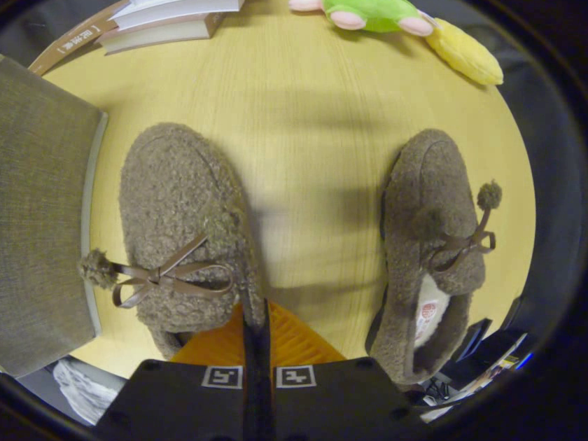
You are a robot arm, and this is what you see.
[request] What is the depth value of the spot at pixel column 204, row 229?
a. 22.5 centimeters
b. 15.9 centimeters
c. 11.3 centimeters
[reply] c
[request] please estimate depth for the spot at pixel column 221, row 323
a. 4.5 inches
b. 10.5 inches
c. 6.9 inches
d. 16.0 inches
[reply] a
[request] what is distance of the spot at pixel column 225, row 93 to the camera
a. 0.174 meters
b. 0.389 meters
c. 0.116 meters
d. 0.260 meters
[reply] a
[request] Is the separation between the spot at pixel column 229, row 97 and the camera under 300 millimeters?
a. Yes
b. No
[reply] a
